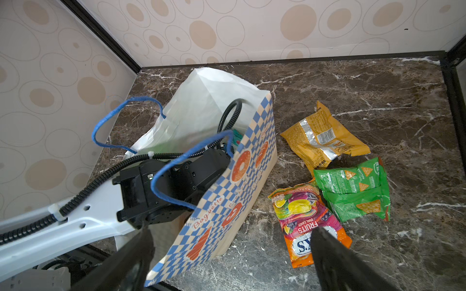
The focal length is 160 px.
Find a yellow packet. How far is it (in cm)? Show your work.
Position in the image: (318, 138)
Endpoints: (304, 162), (344, 126)
Apparent span = sqrt((344 - 304)**2 + (162 - 126)**2) = 54 px
Physical span ~ 13.1 cm
Distance from the camera = focal length * physical span / apparent span = 160 * 13.1 / 54 = 38.8 cm
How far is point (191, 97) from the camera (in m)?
0.31
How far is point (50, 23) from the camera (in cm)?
55.8
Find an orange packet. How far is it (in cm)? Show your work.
Position in the image: (301, 211)
Endpoints: (282, 231), (332, 213)
Apparent span = sqrt((332 - 282)**2 + (231 - 213)**2) = 53 px
Physical span ~ 11.8 cm
Distance from the camera = focal length * physical span / apparent span = 160 * 11.8 / 53 = 35.6 cm
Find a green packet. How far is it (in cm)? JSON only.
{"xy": [355, 188], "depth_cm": 34.4}
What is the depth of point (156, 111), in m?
0.68
